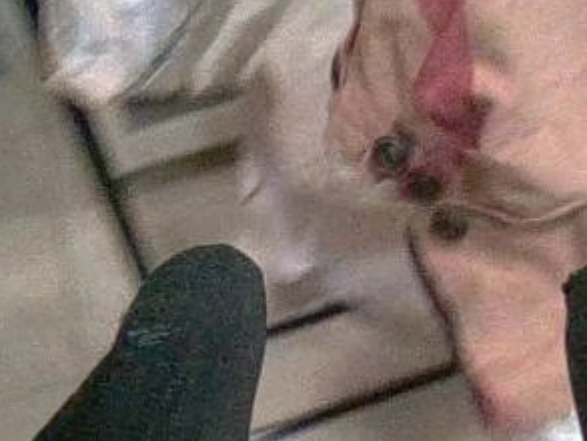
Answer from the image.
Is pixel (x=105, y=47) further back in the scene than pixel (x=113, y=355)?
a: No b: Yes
b
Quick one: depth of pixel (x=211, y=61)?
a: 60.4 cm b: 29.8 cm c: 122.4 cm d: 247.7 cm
a
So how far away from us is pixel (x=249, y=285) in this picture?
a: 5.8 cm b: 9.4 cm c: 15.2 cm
b
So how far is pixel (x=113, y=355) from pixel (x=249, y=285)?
2.2 cm
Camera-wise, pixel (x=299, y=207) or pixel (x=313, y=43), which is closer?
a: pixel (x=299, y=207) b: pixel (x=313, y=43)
b
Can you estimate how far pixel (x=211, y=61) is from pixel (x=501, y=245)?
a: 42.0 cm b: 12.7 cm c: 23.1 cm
a
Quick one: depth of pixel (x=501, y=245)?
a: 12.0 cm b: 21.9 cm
b
